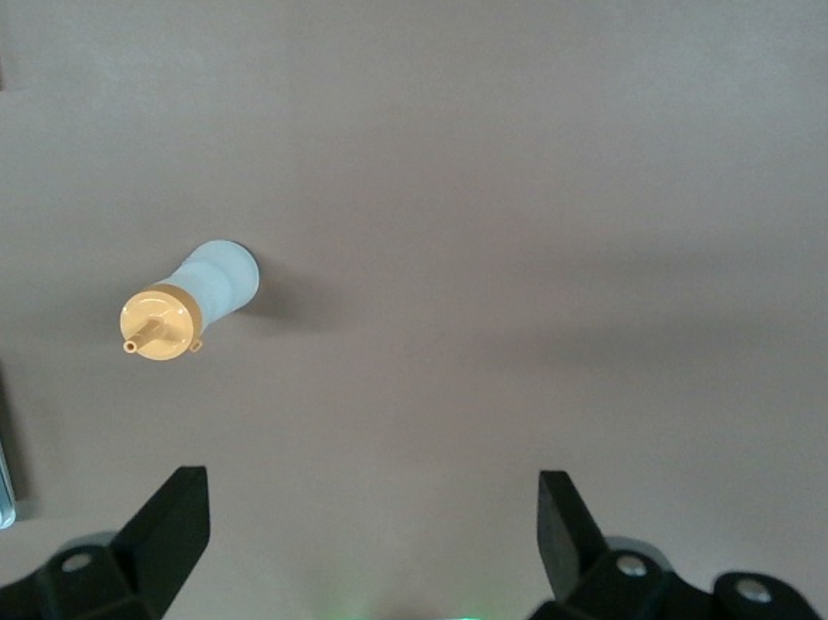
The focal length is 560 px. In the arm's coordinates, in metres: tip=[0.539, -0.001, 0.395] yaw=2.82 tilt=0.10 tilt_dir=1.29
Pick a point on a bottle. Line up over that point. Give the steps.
Bottle: pixel (167, 318)
Where the gripper would land: (397, 252)
Gap right in the picture ≈ -0.162 m
Gap up in the picture ≈ -0.018 m
Picture right, in the arm's axes = (cos(yaw), sin(yaw)) = (cos(2.82), sin(2.82)) = (-0.949, 0.316)
Picture up, in the arm's axes = (-sin(yaw), cos(yaw)) = (-0.316, -0.949)
Move = gap right · picture right + gap up · picture up = -0.162 · (-0.949, 0.316) + (-0.018) · (-0.316, -0.949) = (0.159, -0.034) m
New position = tip + move = (0.539, -0.001) + (0.159, -0.034) = (0.698, -0.035) m
Distance to move = √(0.159² + (-0.034)²) = 0.163 m
Lined up to begin with (within 0.02 m)? 0.163 ≥ 0.02, so no
